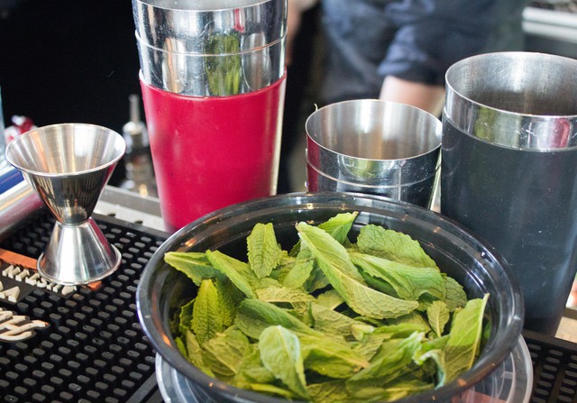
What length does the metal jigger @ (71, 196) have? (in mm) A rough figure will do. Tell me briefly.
Roughly 82 mm at its longest.
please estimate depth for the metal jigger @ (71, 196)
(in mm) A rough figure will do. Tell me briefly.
Depth: 507 mm.
